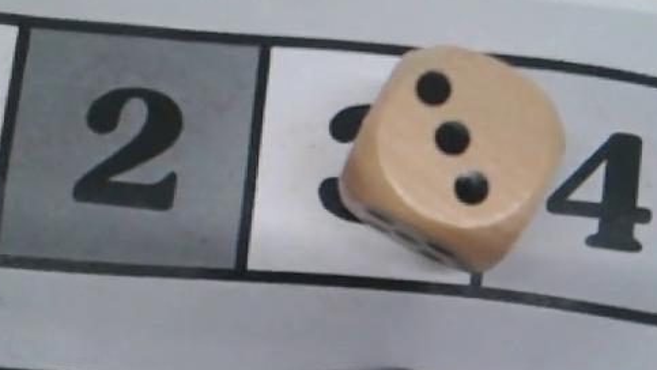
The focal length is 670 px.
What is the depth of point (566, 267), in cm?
13.1
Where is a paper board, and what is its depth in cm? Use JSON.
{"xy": [140, 327], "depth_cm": 12.7}
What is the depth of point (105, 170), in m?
0.129
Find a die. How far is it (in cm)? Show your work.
Pixel: (452, 154)
Edges: (370, 108), (540, 199)
Size in the image = √((540 − 370)² + (199 − 108)²) = 193 px
Actual size ≈ 3.0 cm
Distance = focal length × actual size ÷ size in the image = 670 × 3.0 ÷ 193 = 10.4 cm
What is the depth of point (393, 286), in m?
0.129
